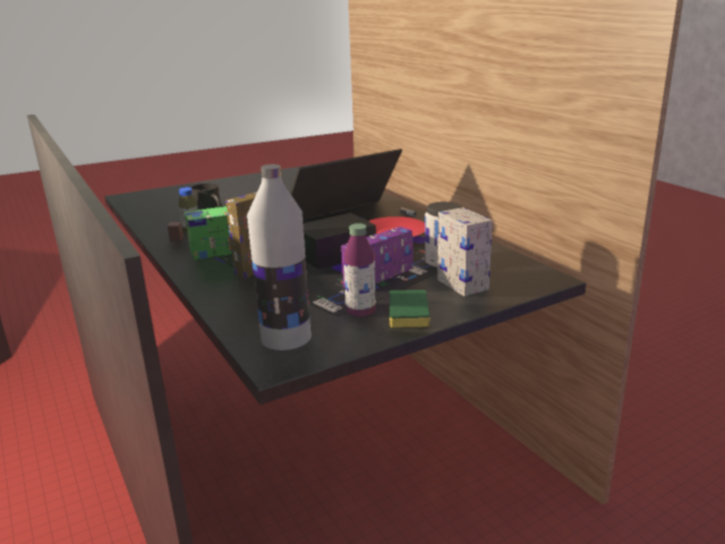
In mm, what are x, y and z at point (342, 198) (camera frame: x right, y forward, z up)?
(-54, 1785, 202)

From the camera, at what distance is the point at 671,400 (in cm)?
207.3

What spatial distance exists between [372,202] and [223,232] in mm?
514

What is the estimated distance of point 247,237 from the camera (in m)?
1.39

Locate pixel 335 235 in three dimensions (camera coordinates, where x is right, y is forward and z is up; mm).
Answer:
(-59, 1443, 82)

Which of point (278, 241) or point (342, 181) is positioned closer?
point (278, 241)

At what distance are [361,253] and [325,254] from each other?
0.28 meters

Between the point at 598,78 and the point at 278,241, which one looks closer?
the point at 278,241

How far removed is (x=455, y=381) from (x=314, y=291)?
3.225 ft

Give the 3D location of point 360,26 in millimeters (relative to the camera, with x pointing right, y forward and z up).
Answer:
(-5, 2194, 835)

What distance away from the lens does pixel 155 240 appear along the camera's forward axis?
65.13 inches

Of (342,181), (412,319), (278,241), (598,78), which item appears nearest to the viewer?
(278,241)

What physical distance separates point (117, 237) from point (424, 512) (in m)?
1.14

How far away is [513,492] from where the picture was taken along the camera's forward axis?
1725 mm

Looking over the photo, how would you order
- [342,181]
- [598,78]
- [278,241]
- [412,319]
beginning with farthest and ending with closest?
[342,181], [598,78], [412,319], [278,241]

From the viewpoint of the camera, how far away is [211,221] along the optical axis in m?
1.50

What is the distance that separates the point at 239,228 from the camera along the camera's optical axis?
1.37 m

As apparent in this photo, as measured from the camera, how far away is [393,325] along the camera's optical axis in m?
1.18

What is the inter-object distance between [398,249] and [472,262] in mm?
182

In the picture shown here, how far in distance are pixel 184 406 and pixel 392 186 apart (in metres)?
1.02

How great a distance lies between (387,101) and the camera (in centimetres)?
214.8

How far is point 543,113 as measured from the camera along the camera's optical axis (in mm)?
1544
